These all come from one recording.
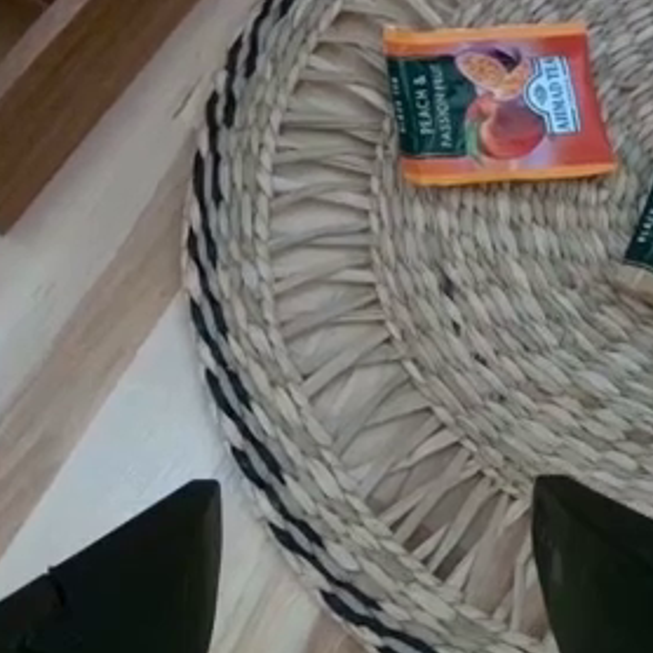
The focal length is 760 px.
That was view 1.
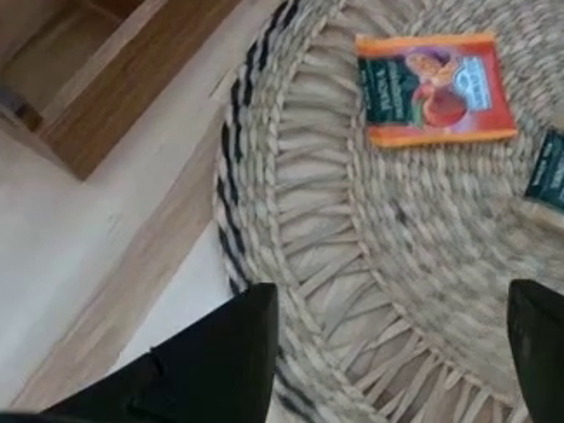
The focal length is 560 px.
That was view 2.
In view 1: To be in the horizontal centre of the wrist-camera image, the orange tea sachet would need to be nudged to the left.
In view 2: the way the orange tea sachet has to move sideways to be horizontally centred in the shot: left.
